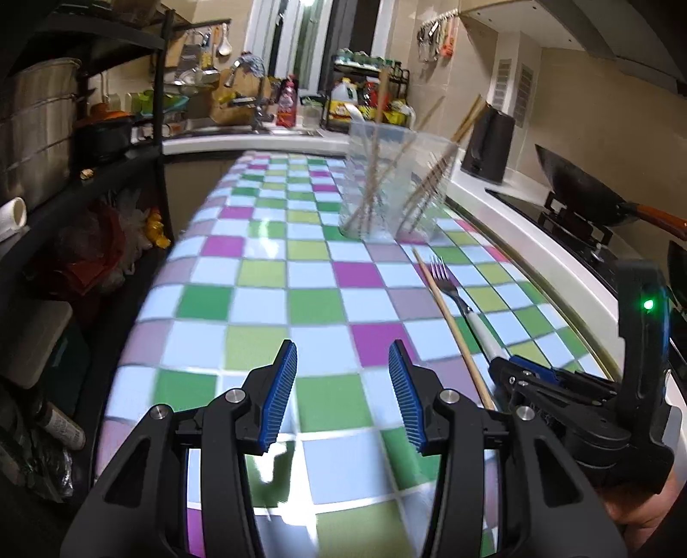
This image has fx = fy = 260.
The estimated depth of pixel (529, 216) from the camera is 17.6 in.
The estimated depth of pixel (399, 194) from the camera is 13.0 in.
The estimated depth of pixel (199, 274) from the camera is 9.3 in.
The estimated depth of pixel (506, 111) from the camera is 29.8 in.
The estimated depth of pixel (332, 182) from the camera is 21.1 in.
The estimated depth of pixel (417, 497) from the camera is 4.3 in.
